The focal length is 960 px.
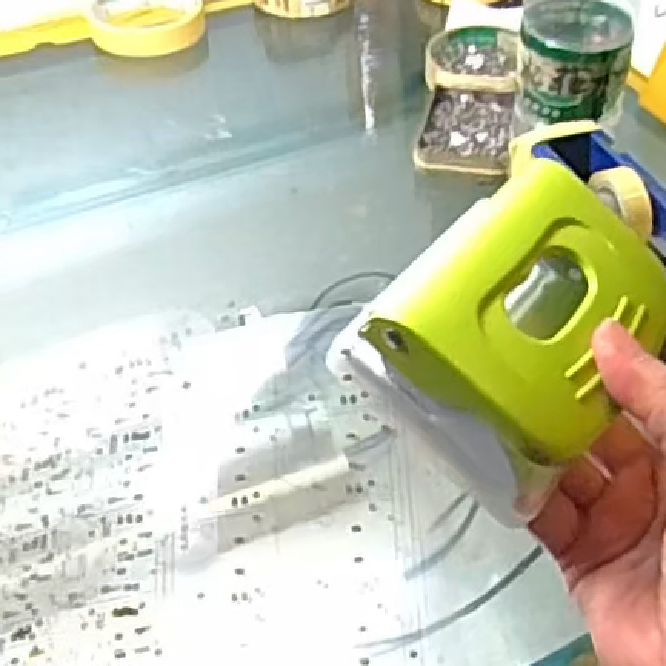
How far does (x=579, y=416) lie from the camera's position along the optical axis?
274 mm

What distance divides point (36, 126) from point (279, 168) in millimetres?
221

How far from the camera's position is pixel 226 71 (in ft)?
2.90

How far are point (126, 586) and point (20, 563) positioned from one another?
0.132 feet

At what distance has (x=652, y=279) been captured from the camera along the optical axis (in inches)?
12.04

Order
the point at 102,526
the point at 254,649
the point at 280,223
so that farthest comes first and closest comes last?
1. the point at 280,223
2. the point at 102,526
3. the point at 254,649

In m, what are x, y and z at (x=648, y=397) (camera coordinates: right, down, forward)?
(0.091, 0.019, 0.271)

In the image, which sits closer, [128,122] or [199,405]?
[199,405]

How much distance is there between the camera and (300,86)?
908 mm

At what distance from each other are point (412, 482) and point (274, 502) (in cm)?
4.0

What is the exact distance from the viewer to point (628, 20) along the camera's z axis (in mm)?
514

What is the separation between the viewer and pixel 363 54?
0.90 meters

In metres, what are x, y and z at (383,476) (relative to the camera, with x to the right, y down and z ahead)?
(0.015, 0.041, 0.279)

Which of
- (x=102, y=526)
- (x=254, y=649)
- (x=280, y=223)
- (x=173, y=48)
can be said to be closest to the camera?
(x=254, y=649)

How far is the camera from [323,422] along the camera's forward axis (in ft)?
0.94

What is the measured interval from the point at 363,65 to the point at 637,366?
0.68 m

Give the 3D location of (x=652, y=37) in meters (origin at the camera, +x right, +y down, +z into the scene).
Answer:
(0.228, -0.212, 0.662)

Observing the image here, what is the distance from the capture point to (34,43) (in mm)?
760

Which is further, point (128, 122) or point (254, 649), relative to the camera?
point (128, 122)

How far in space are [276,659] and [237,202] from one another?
2.224 feet

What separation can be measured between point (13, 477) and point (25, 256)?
0.58 meters

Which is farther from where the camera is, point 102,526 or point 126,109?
point 126,109

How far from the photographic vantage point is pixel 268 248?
0.83 m
